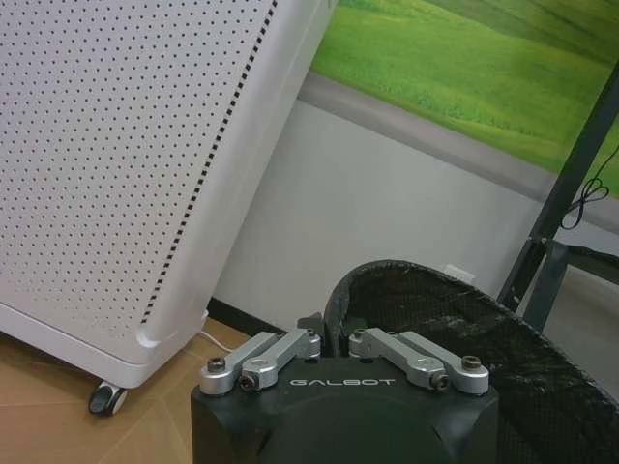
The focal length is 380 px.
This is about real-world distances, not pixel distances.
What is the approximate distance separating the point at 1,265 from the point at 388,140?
0.905 m

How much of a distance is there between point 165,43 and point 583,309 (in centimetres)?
119.7

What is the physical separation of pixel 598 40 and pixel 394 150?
1.963ft

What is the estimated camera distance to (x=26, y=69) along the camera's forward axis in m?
0.575

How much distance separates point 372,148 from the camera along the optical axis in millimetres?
1072

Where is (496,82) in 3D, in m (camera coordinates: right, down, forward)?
(0.505, -0.423, 1.030)

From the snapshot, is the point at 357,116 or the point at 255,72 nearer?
the point at 255,72

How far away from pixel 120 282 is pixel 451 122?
91.0 centimetres

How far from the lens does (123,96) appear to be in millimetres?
568

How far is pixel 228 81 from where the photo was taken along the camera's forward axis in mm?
556

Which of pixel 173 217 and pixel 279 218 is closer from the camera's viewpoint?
pixel 173 217

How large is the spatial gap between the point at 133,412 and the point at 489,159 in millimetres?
1028

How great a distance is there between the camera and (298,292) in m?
1.121

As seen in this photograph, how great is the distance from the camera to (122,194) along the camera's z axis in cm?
57.9

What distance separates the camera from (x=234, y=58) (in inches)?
21.74

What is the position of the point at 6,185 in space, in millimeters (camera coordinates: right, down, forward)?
(-477, -83, 591)

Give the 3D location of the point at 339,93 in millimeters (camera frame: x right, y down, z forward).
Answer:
(81, -406, 1068)

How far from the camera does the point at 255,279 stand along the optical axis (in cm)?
112.9

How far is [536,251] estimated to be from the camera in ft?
3.047

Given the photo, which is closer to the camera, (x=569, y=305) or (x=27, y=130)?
(x=27, y=130)

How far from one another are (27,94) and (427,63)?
92.2 centimetres
